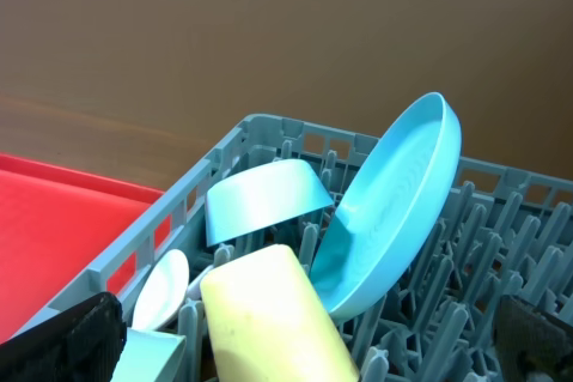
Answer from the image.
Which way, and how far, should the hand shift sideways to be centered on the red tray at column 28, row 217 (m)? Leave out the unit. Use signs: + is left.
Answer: 0.282
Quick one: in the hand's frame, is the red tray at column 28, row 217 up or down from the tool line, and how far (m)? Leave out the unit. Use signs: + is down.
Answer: 0.132
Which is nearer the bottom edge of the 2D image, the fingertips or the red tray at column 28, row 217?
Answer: the fingertips
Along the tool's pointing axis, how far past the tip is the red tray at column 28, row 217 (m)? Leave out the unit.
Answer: 0.257
